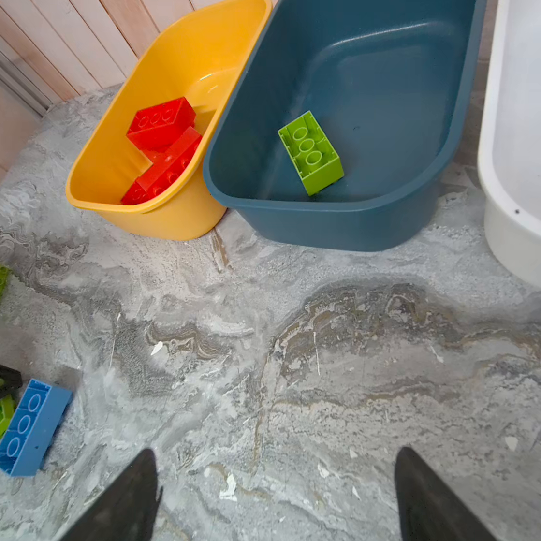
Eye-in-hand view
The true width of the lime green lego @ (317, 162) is 0.03 m.
